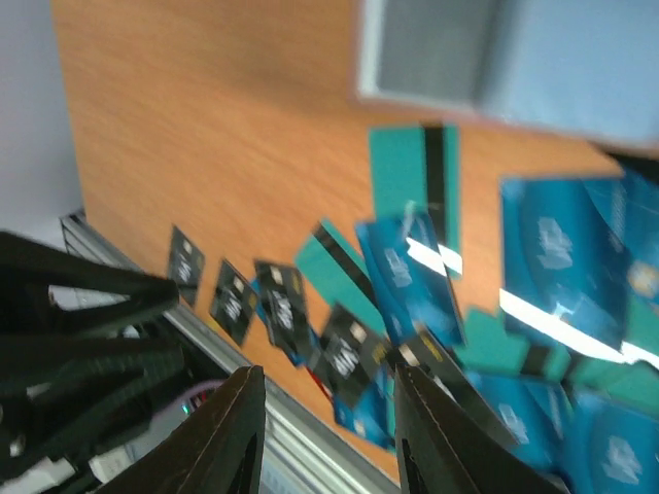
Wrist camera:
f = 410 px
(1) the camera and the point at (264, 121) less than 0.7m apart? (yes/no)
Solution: Yes
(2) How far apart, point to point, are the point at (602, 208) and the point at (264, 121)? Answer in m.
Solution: ~0.207m
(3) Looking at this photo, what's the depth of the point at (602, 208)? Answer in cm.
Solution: ~17.1cm
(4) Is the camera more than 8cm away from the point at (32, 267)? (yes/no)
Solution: Yes
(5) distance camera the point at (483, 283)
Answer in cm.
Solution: ~21.8cm
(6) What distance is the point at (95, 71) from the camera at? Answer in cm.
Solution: ~40.5cm
